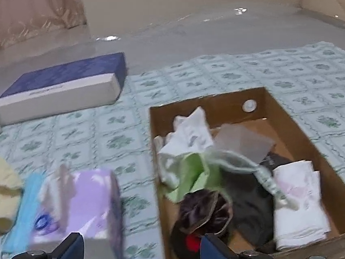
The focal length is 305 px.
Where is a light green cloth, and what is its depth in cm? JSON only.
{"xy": [192, 176], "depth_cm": 41.4}
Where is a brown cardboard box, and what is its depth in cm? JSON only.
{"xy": [342, 186], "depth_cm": 29.4}
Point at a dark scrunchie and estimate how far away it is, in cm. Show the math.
Location: (204, 211)
Endpoints: (175, 221), (229, 236)
Size in the image = √((229 - 175)² + (236 - 221)²) = 56 px
Physical size ≈ 6.8 cm
Distance from the camera = focal length · physical size / size in the image = 305 · 6.8 / 56 = 37.0 cm
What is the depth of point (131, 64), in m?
0.955
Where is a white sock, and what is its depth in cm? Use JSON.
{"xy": [190, 133], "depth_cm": 48.5}
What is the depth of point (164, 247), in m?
0.299
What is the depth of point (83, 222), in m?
0.328
